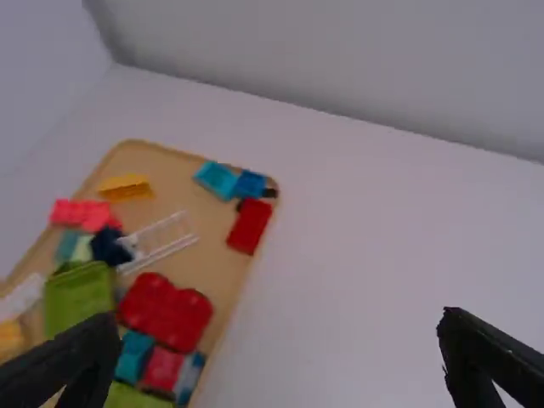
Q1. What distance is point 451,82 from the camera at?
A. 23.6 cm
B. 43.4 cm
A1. B

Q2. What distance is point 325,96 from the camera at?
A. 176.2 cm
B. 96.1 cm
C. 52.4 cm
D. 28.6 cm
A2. C

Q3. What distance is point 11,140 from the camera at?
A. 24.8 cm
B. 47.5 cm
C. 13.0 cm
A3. B

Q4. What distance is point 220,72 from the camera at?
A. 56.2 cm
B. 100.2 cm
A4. A

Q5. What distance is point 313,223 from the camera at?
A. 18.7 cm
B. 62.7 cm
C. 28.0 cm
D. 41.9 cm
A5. D

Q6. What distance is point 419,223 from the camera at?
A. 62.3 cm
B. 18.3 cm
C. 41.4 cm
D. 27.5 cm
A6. C

